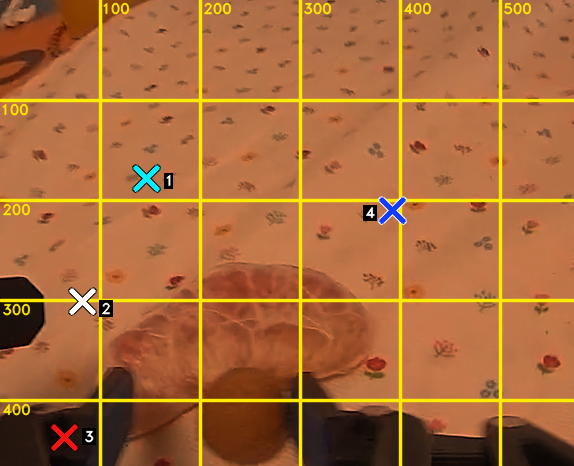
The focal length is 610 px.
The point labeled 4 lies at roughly 24.1 cm from the camera.
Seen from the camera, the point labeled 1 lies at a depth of 28.1 cm.
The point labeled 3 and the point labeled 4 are 17.4 cm apart.
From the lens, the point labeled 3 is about 9.2 cm away.
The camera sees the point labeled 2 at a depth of 22.4 cm.
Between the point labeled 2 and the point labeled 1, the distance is 7.8 cm.
